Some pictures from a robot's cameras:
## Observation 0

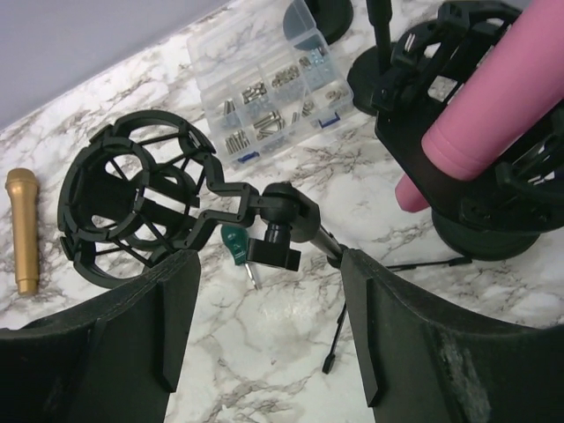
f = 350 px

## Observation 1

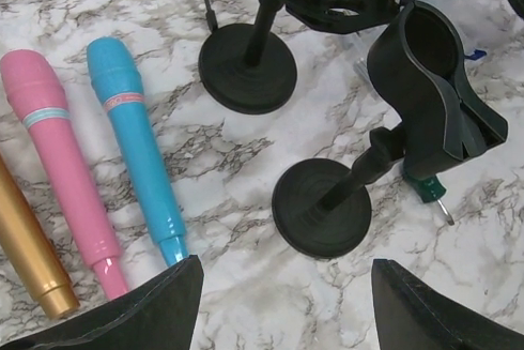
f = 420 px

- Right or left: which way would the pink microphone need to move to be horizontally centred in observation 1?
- Right
